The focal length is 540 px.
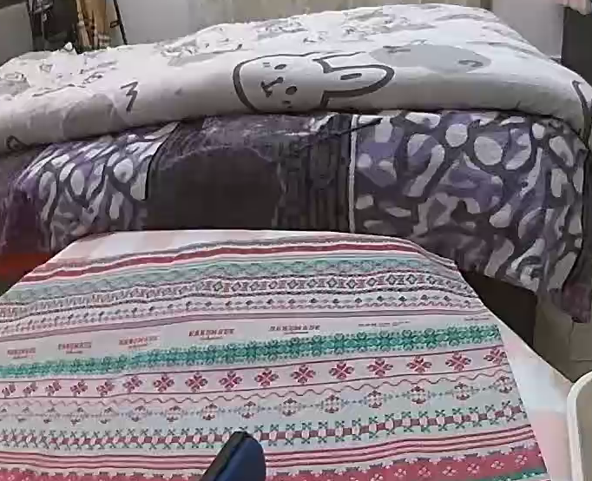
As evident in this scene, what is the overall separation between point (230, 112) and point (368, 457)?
0.519 metres

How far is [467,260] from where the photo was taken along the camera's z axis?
569 mm

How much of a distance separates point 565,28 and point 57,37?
7.807 ft

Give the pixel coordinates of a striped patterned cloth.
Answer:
(236,421)

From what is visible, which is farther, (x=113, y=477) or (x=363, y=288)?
(x=363, y=288)

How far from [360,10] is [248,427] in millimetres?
1600

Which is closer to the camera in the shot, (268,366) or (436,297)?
(268,366)

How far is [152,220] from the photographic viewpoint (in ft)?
2.212

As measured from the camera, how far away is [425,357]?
378mm

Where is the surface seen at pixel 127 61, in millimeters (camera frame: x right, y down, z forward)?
(-576, -580, 1627)

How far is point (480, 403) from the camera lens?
32.6cm

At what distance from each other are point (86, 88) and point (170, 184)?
34.1cm

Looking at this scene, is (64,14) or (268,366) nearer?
(268,366)

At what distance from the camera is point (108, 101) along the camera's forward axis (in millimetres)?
780

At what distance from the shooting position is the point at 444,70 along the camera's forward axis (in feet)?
1.977

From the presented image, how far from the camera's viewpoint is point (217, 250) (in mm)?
570

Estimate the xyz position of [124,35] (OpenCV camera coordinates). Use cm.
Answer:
(-101.1, -113.6, 274.5)

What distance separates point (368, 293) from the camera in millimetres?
464
